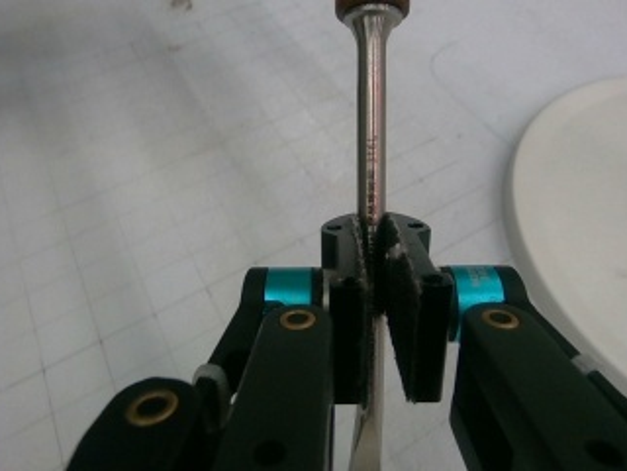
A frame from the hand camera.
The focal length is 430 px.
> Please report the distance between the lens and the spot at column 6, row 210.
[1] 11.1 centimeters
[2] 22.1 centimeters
2
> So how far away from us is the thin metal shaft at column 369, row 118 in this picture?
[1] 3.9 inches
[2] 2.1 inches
1
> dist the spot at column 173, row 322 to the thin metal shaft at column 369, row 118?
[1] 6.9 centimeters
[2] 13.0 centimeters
2
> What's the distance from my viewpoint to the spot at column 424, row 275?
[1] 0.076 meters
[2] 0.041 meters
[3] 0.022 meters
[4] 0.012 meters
1
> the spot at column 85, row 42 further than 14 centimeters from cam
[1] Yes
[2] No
1
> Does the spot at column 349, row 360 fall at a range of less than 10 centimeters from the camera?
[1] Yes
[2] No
1
